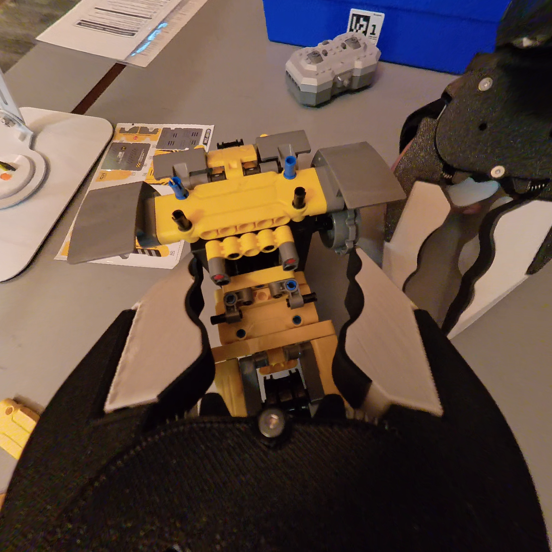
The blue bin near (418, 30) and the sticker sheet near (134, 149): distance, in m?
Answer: approx 0.359 metres
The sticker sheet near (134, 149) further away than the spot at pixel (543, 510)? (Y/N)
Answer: Y.
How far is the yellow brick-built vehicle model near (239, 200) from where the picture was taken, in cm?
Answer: The camera is 10.0 centimetres from the yellow brick-built vehicle model near (239, 200).
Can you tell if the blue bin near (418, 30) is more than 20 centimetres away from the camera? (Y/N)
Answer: Y.
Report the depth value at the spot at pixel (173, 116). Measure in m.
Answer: About 0.295 metres.
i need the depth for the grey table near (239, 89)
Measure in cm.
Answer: Maybe 30.5 centimetres.
